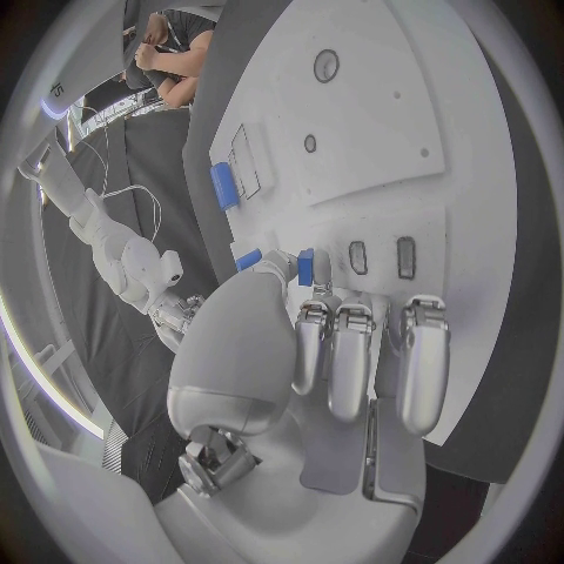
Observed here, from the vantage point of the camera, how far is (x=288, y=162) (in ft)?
0.478

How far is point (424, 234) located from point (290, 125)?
129mm

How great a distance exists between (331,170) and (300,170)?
33 millimetres

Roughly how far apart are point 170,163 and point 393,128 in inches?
55.05

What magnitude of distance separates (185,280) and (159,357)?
1.908 ft

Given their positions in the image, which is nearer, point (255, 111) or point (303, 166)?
point (303, 166)

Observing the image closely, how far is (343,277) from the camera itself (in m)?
0.140

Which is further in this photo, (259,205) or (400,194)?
(259,205)

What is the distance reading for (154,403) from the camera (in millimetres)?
912

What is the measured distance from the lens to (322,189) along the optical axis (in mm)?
121

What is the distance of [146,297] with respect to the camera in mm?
237

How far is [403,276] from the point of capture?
9.5cm

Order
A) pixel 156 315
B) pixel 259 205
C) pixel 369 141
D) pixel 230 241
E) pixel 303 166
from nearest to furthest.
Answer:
pixel 369 141 → pixel 303 166 → pixel 259 205 → pixel 156 315 → pixel 230 241

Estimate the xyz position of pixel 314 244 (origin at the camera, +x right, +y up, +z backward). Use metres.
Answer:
(0.028, 0.030, -0.150)

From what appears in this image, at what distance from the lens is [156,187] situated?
34.91 inches

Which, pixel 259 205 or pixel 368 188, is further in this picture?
pixel 259 205

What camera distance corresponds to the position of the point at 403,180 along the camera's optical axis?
0.256 ft

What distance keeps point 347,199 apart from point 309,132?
2.12 inches

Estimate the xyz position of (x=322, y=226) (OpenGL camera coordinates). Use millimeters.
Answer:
(33, 41, -136)

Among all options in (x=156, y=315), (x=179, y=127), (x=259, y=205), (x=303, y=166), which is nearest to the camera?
(x=303, y=166)

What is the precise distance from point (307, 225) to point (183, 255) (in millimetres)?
1139

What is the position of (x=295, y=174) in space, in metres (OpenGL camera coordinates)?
(0.011, 0.086, -0.145)

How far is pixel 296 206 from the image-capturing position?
0.160m
